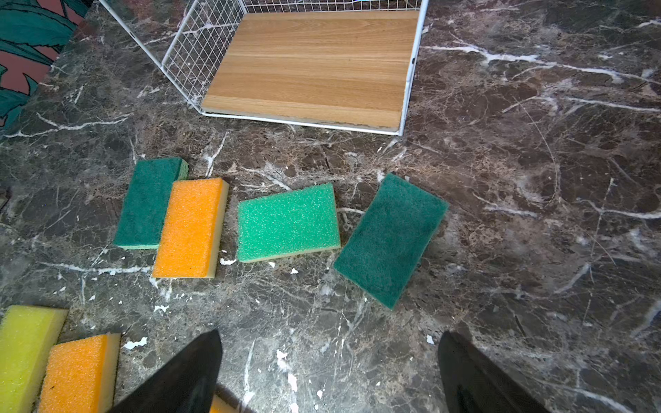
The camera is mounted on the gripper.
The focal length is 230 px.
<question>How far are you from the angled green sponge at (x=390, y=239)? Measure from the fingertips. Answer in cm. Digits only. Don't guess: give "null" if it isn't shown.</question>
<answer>15.6</answer>
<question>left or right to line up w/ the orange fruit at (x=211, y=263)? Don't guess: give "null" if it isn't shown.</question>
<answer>null</answer>
